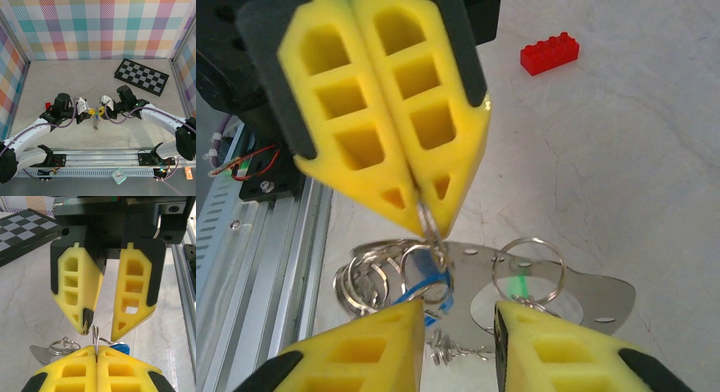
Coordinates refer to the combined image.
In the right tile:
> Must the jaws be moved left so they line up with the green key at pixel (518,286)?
No
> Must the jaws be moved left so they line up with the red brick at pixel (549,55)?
No
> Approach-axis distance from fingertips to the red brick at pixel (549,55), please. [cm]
35.1 cm
